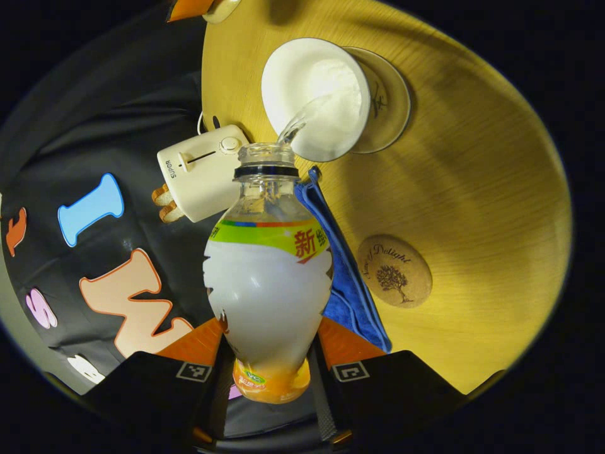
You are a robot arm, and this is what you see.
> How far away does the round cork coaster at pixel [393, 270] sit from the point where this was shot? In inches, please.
7.8 inches
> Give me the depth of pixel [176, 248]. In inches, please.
21.4 inches
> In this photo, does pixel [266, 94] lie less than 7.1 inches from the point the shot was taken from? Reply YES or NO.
YES
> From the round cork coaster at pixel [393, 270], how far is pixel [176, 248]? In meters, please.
0.604 meters
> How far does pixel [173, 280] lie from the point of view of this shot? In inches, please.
20.2 inches
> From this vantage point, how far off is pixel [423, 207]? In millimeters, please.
141 millimeters
